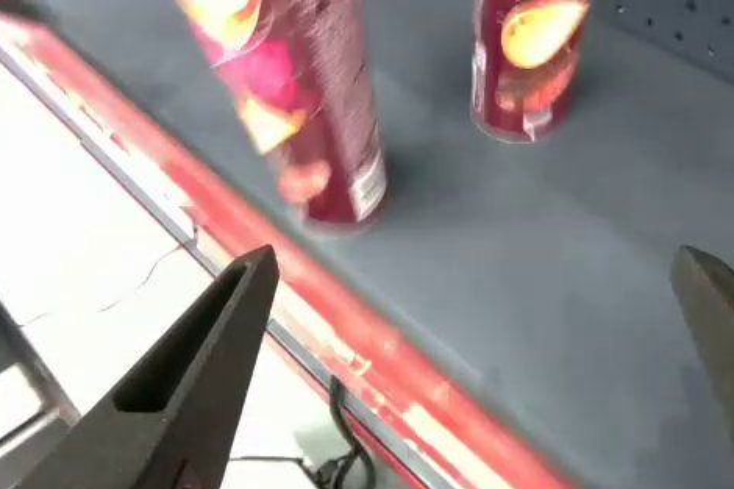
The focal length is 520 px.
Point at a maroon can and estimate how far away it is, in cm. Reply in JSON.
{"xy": [530, 30], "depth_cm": 27.5}
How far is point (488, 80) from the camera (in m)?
0.32
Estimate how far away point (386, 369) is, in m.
0.30
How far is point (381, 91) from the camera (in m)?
0.39
